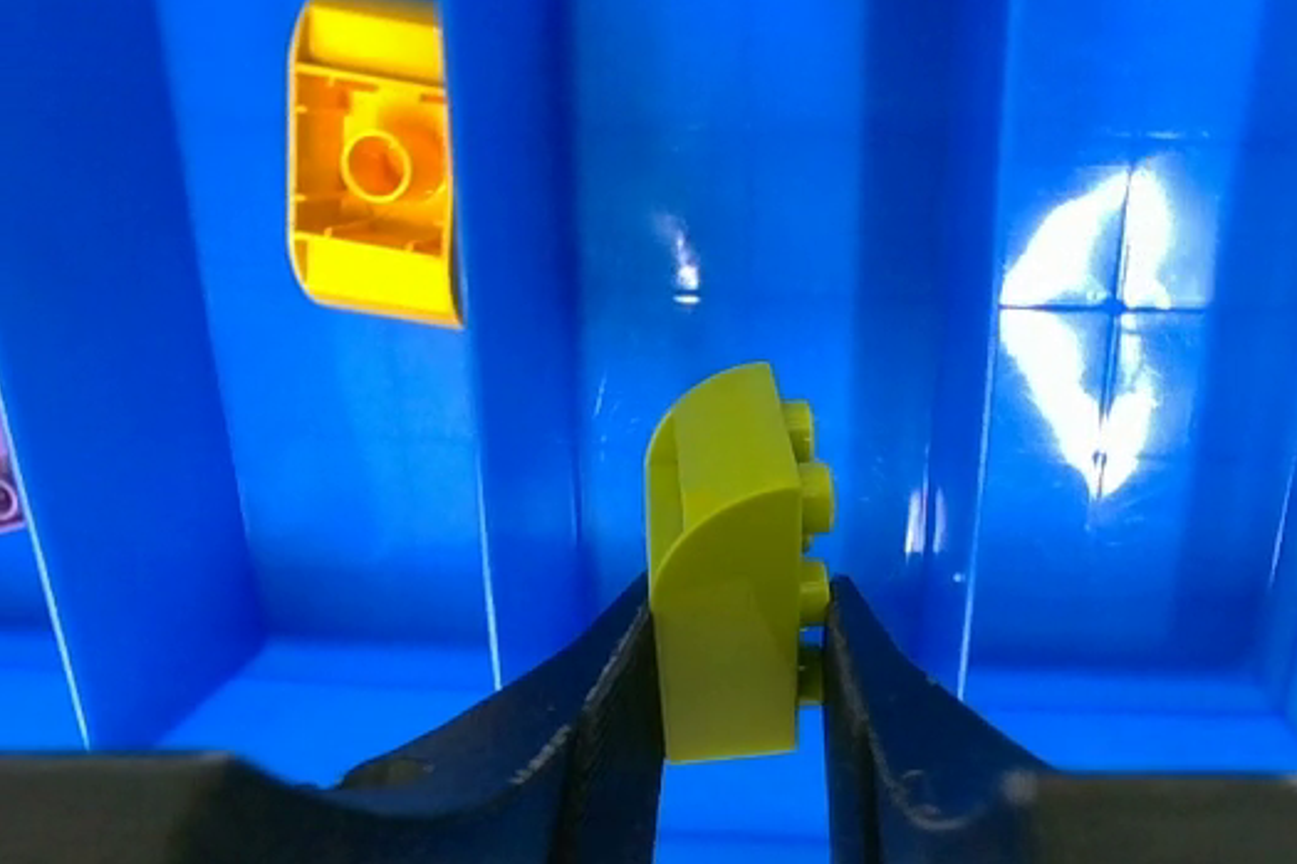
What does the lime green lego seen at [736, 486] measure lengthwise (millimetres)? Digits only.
56

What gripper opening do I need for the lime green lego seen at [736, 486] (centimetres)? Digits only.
2.4

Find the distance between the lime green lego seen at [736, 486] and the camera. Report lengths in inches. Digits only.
4.8

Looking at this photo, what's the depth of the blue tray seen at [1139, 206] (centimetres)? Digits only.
19.9

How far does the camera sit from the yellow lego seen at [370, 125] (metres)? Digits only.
0.180

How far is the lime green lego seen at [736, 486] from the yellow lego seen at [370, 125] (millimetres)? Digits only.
113

